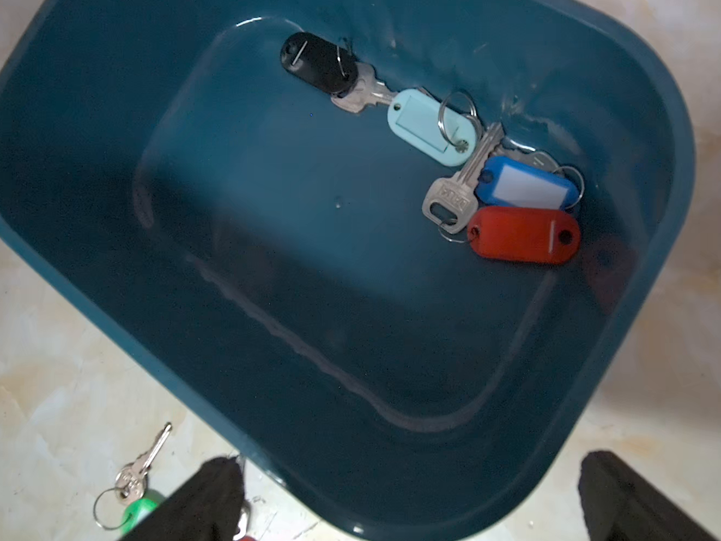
Q1. Move the end effector until it points at the storage box seen at [68, 180] — how far in each direction, sideways and vertical? Round it.
A1. Adjust 0.16m left and 0.05m up.

